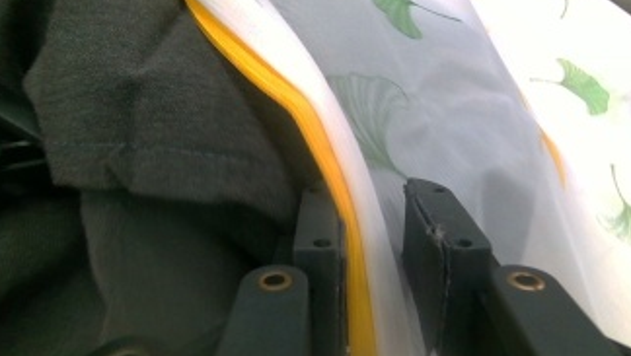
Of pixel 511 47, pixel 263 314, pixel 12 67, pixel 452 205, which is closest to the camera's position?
pixel 263 314

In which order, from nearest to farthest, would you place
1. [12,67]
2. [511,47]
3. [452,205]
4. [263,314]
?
[263,314], [452,205], [12,67], [511,47]

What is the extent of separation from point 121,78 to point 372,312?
0.248ft

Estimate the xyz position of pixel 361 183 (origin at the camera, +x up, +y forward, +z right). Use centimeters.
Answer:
(-0.1, 9.3, 1.0)

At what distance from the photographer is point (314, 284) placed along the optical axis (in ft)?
0.245

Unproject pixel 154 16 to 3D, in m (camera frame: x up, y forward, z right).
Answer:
(0.042, 0.114, -0.042)

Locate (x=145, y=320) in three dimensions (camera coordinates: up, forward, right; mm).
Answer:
(-32, 95, -38)

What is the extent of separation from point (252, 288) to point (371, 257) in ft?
0.096

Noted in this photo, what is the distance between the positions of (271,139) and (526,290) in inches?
2.76

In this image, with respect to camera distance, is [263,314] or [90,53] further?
[90,53]

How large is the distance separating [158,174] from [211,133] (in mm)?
15

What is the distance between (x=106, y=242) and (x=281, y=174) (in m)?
0.043

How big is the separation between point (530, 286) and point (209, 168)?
0.069 metres

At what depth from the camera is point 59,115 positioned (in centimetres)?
9.8

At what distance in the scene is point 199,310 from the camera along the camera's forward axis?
0.096 meters

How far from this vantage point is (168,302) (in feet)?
0.315

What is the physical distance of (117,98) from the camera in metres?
0.097

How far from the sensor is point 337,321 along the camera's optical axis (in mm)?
76

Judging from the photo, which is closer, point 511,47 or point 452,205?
point 452,205

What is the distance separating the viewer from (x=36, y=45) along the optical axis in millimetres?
127

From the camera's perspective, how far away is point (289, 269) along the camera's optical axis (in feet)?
0.238

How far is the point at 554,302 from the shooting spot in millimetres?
61

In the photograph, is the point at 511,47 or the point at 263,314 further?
the point at 511,47
